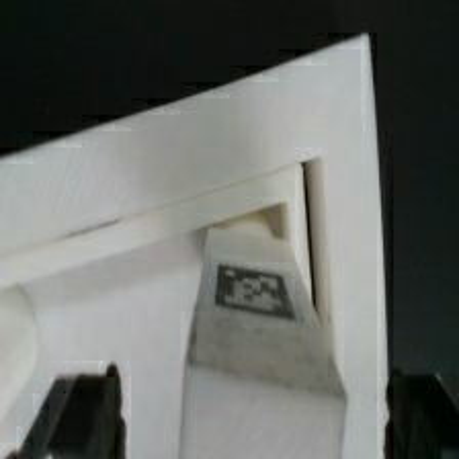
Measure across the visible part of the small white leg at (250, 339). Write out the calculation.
Actual size ≈ 3.2 cm
Edges: (191, 339), (324, 339)
Apparent size = 324 - 191 = 133 px
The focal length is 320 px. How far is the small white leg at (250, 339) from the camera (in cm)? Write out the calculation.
Depth = focal length * actual size / apparent size = 320 * 3.2 / 133 = 7.7 cm
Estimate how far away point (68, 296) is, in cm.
15.4
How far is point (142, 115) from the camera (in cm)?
11.8
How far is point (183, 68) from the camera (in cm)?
14.1
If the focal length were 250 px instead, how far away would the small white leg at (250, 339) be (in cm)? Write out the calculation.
Depth = focal length * actual size / apparent size = 250 * 3.2 / 133 = 6.0 cm
